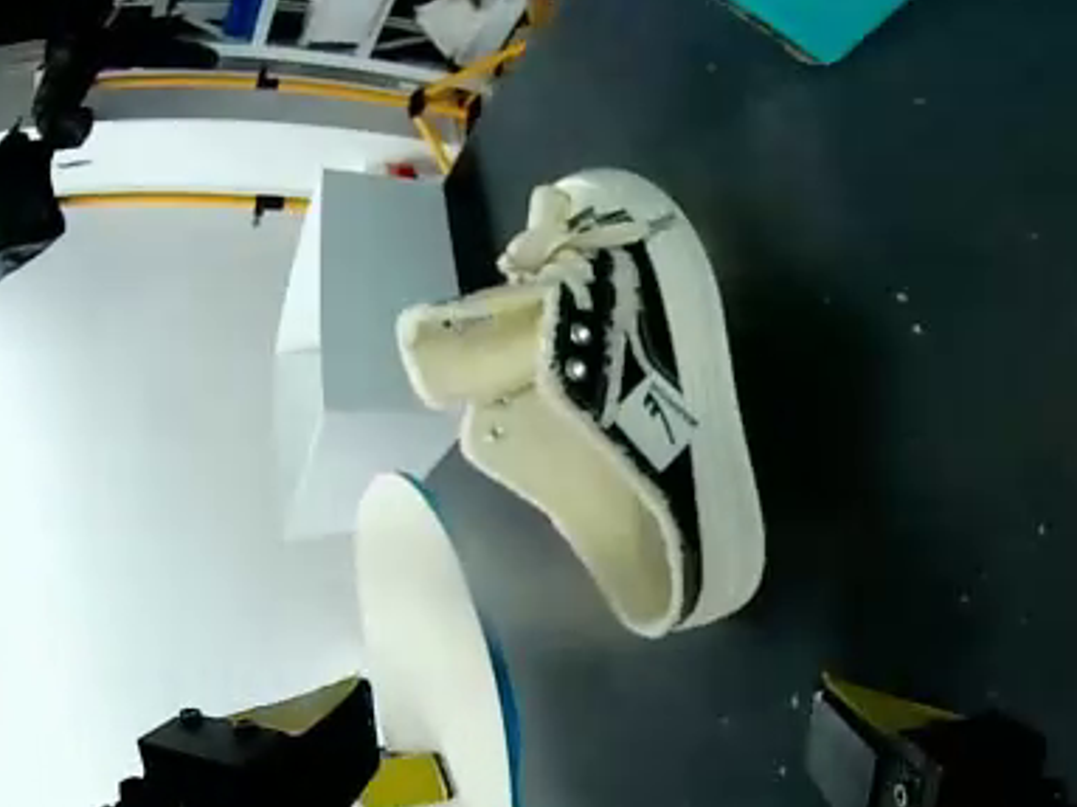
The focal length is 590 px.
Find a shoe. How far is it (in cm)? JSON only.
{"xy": [589, 364], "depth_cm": 24.5}
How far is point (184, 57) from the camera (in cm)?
118.2
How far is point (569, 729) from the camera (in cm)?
42.4
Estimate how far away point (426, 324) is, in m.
0.262
